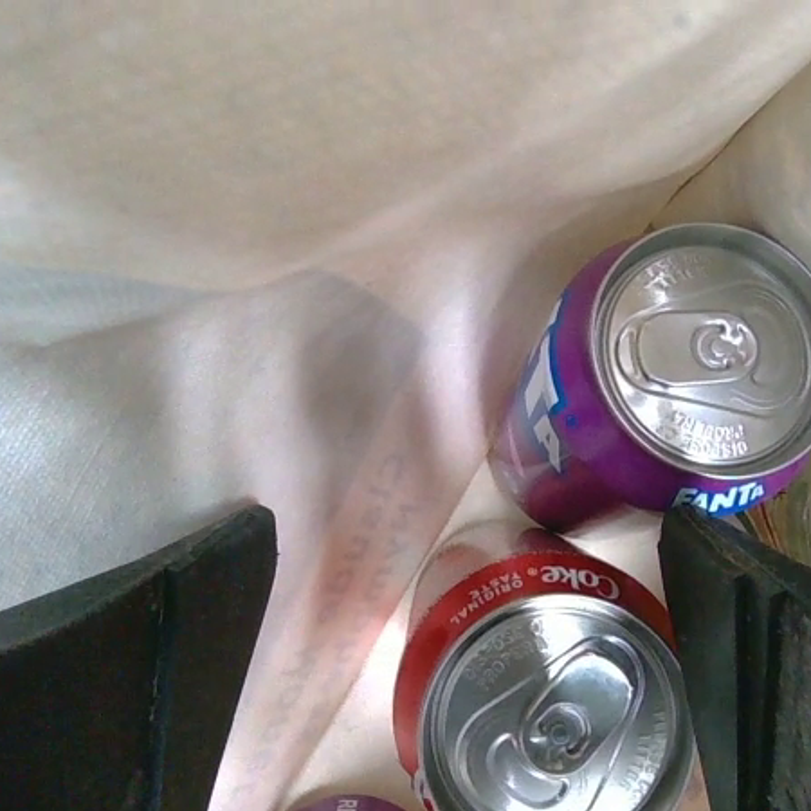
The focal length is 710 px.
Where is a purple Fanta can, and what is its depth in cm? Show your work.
Pixel: (683, 373)
Endpoints: (651, 235), (676, 504)
Apparent span = sqrt((676 - 651)^2 + (504 - 235)^2) = 270 px
Physical span ≈ 5.2 cm
Depth = focal length * physical span / apparent span = 710 * 5.2 / 270 = 13.7 cm
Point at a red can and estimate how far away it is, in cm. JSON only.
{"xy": [545, 739], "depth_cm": 13.6}
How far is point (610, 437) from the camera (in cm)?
13.6
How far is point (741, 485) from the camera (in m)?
0.14
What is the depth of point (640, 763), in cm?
13.8
